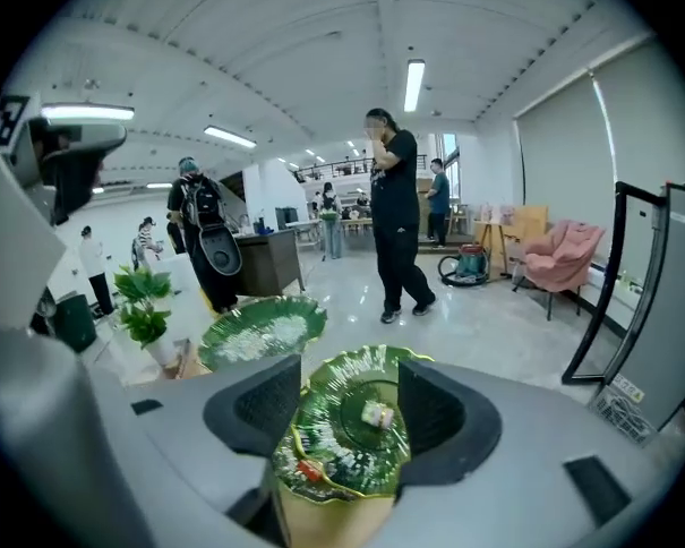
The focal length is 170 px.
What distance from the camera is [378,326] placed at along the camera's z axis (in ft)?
4.332

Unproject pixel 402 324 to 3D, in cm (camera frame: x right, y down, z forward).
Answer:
(48.1, 40.7, 130.3)

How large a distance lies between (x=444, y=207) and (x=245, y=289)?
11.168 ft

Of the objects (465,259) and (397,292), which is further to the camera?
(465,259)

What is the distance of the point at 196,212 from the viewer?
1100 millimetres

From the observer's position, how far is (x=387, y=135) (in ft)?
3.062

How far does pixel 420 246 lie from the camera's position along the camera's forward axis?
3390 mm

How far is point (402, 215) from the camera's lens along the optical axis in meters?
1.020

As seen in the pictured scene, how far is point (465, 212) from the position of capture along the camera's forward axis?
3.546 meters

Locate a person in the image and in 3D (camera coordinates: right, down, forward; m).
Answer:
[395,208], at (0.338, -0.416, 1.021)

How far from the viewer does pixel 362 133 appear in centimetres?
310.3

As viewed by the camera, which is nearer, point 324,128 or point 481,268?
point 481,268

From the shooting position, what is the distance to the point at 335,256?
11.489 ft

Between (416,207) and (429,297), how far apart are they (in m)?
0.734

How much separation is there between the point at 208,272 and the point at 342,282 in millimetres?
1520

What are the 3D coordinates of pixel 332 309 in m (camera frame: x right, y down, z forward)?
(-0.099, 0.345, 1.634)

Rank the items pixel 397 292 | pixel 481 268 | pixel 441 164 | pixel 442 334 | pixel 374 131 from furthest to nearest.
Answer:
pixel 441 164
pixel 481 268
pixel 397 292
pixel 442 334
pixel 374 131

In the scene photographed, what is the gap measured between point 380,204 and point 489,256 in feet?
5.648
